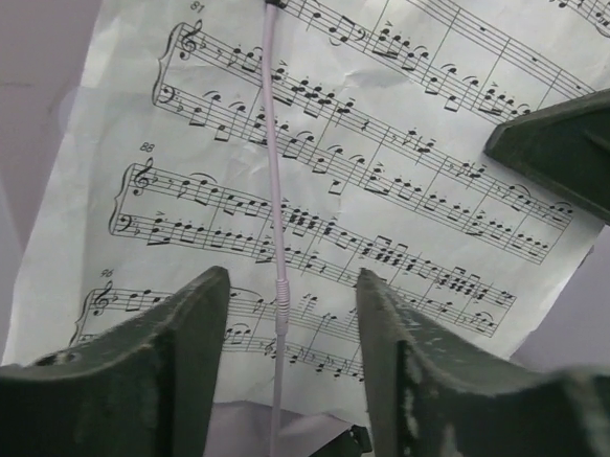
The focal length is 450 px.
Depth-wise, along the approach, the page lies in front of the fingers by 2.5 in.
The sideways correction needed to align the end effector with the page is 1.8 in to the right.
